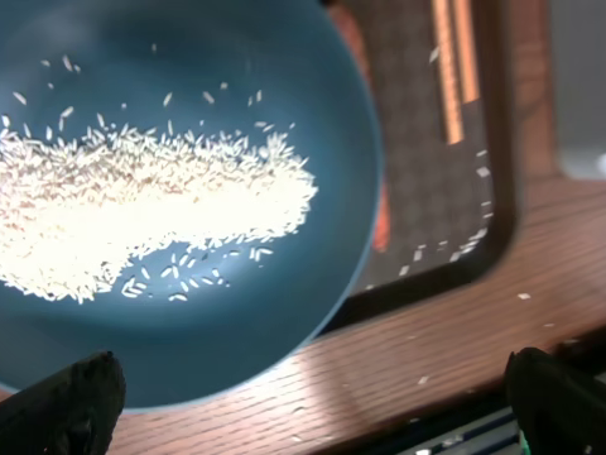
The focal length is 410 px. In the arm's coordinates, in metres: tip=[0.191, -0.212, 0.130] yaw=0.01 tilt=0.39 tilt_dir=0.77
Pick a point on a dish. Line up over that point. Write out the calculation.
Dish: pixel (159, 190)
Where the gripper would land: (239, 244)
Gap right in the picture ~ -0.040 m
Gap up in the picture ~ 0.029 m
Picture right, in the arm's axes = (cos(yaw), sin(yaw)) = (cos(0.01), sin(0.01)) = (1.000, 0.010)
Picture up, in the arm's axes = (-sin(yaw), cos(yaw)) = (-0.010, 1.000)
Move = gap right * picture right + gap up * picture up = -0.040 * (1.000, 0.010) + 0.029 * (-0.010, 1.000) = (-0.040, 0.029) m
New position = tip + move = (0.191, -0.212) + (-0.040, 0.029) = (0.151, -0.183) m
Distance to move = sqrt((-0.040)**2 + 0.029**2) = 0.049 m
Lined up before moving (within 0.02 m)? 0.049 >= 0.02, so no
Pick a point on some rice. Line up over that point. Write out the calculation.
Rice: pixel (134, 209)
Where the gripper would land: (239, 244)
Gap right in the picture ~ -0.052 m
Gap up in the picture ~ 0.020 m
Picture right, in the arm's axes = (cos(yaw), sin(yaw)) = (cos(0.01), sin(0.01)) = (1.000, 0.010)
Picture up, in the arm's axes = (-sin(yaw), cos(yaw)) = (-0.010, 1.000)
Move = gap right * picture right + gap up * picture up = -0.052 * (1.000, 0.010) + 0.020 * (-0.010, 1.000) = (-0.052, 0.019) m
New position = tip + move = (0.191, -0.212) + (-0.052, 0.019) = (0.139, -0.193) m
Distance to move = sqrt((-0.052)**2 + 0.019**2) = 0.055 m
Lined up before moving (within 0.02 m)? 0.055 >= 0.02, so no
